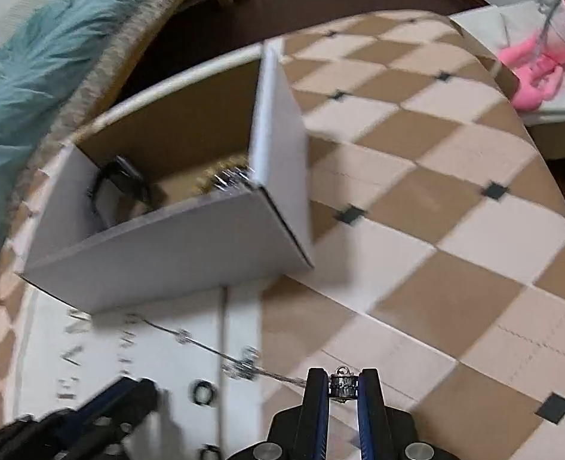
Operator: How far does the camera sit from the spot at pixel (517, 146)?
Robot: 19.0cm
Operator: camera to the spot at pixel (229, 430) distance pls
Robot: 16.2cm
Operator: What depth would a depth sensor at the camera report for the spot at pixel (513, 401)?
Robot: 12.0cm
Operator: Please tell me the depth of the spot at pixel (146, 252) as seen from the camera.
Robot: 17.7cm
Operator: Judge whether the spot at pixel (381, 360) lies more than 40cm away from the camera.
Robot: no
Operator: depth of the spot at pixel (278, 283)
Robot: 19.8cm
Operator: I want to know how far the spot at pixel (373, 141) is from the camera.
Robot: 23.3cm
